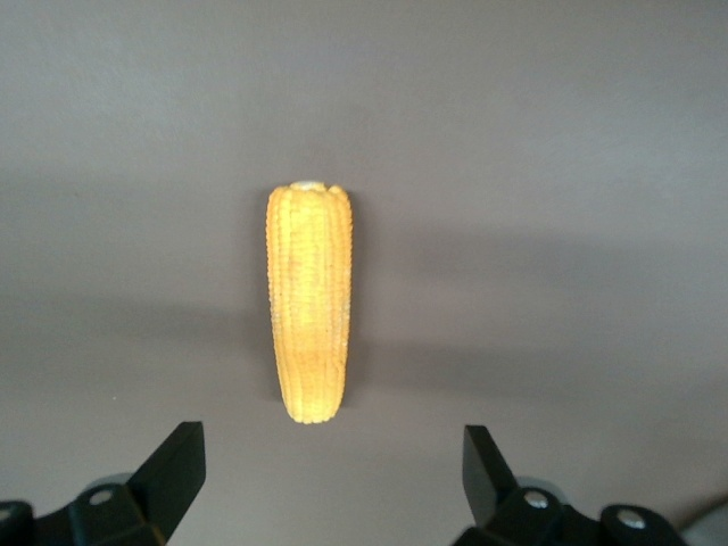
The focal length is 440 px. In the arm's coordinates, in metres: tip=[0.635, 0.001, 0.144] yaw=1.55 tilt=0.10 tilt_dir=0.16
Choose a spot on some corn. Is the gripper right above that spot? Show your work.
Corn: pixel (309, 302)
Where the gripper would land: (344, 334)
Gap right in the image ≈ -0.018 m
Gap up in the image ≈ 0.024 m
Image right, in the arm's axes = (cos(yaw), sin(yaw)) = (cos(1.55), sin(1.55)) = (0.021, 1.000)
Image up, in the arm's axes = (-sin(yaw), cos(yaw)) = (-1.000, 0.021)
Move = gap right × image right + gap up × image up = -0.018 × (0.021, 1.000) + 0.024 × (-1.000, 0.021) = (-0.024, -0.017) m
Goal = tip + move = (0.635, 0.001) + (-0.024, -0.017) = (0.611, -0.016) m
Length of the move = √((-0.024)² + (-0.017)²) = 0.029 m
Lined up (within 0.02 m)? 0.029 ≥ 0.02, so no
